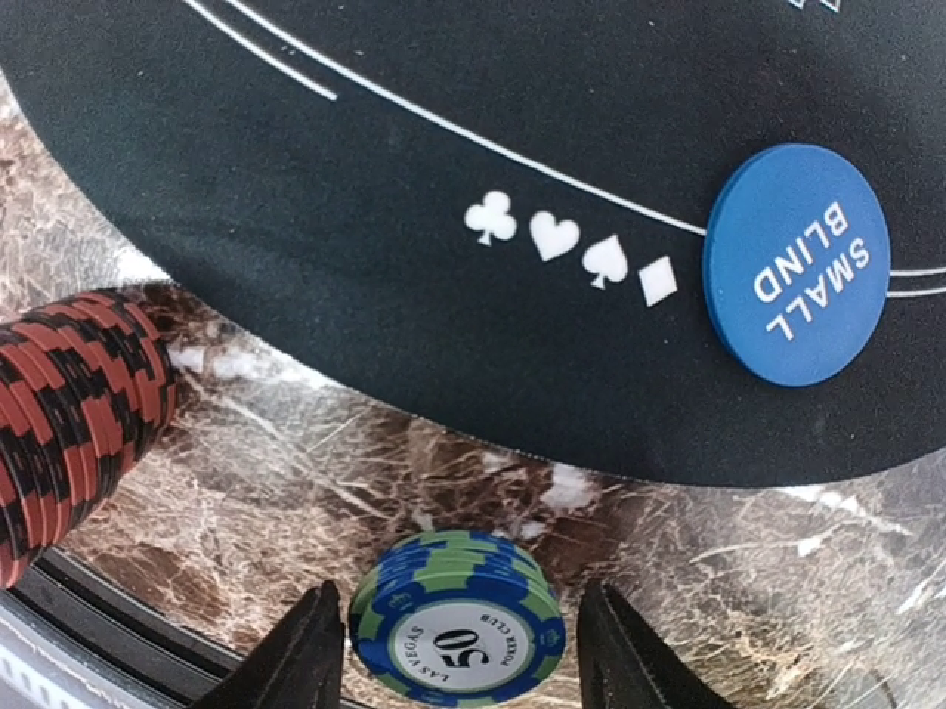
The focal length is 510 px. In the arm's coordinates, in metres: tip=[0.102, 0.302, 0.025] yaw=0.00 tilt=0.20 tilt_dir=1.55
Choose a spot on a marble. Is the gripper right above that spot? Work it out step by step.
Marble: pixel (800, 597)
Spot straight below the gripper: (461, 612)
Offset right in the picture ≈ 0.097 m
Offset up in the picture ≈ -0.022 m (as if seen from straight overhead; perspective puts the point's pixel above the landing spot)
Picture right, in the arm's axes = (cos(yaw), sin(yaw)) = (cos(0.00), sin(0.00)) = (1.000, 0.000)
Picture up, in the arm's axes = (-sin(yaw), cos(yaw)) = (0.000, 1.000)
Move = offset right * picture right + offset up * picture up = 0.097 * (1.000, 0.000) + (-0.022) * (0.000, 1.000) = (0.097, -0.022) m
Goal = tip + move = (0.102, 0.302) + (0.097, -0.022) = (0.199, 0.280) m
Length of the move = sqrt(0.097^2 + (-0.022)^2) = 0.099 m
Lined up (within 0.02 m)? 0.099 >= 0.02, so no
